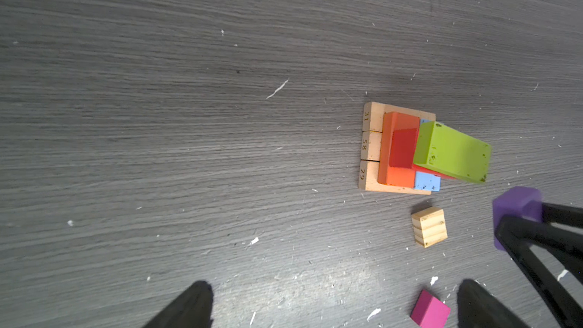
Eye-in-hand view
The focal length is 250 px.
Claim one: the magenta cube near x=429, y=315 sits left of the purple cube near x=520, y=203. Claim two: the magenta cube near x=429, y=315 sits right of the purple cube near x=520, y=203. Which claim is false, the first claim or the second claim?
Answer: the second claim
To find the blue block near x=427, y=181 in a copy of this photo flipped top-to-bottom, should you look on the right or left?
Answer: right
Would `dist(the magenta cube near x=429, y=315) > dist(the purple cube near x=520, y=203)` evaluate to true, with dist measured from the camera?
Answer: yes
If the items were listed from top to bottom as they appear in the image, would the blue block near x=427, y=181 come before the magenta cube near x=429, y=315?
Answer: yes
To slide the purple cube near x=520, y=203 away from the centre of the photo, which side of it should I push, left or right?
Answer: left
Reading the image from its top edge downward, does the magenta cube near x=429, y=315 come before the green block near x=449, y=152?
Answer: no
